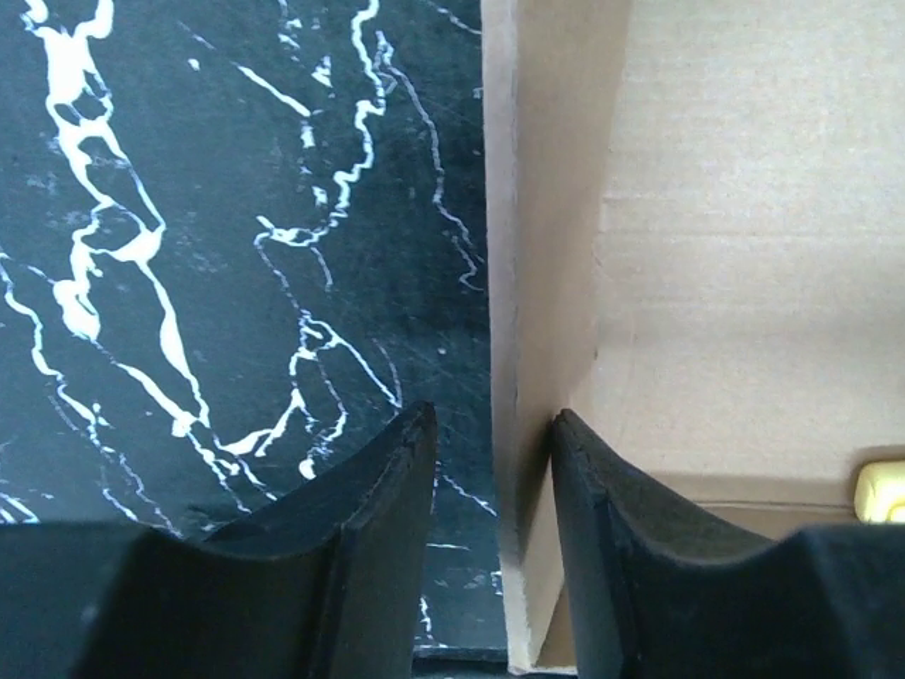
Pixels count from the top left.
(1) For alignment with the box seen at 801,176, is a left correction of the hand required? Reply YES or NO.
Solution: NO
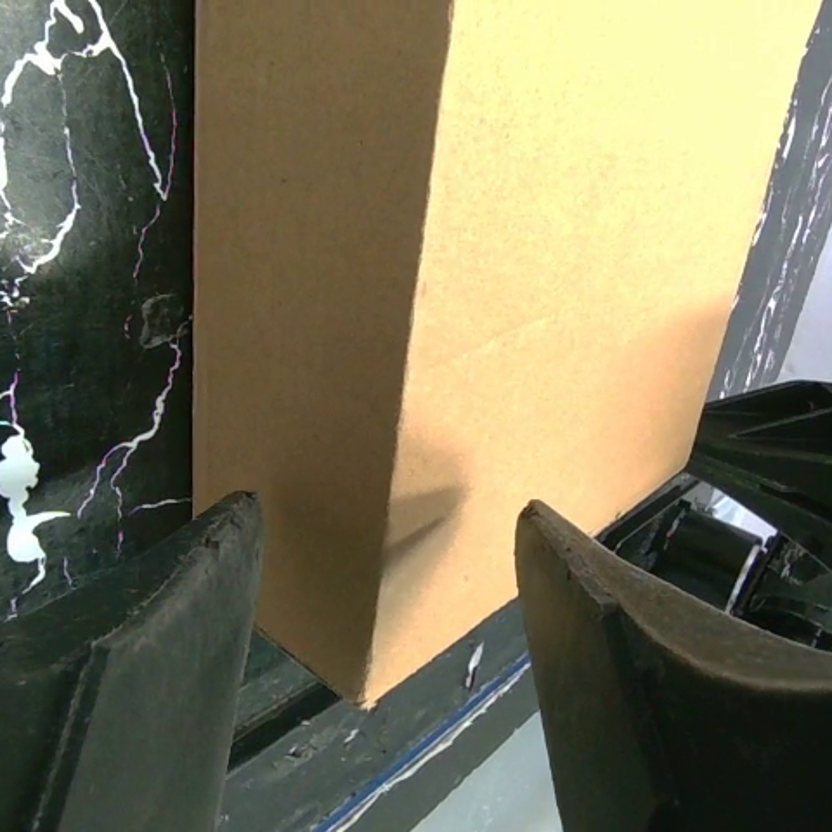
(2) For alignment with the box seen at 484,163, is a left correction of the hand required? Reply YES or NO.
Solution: NO
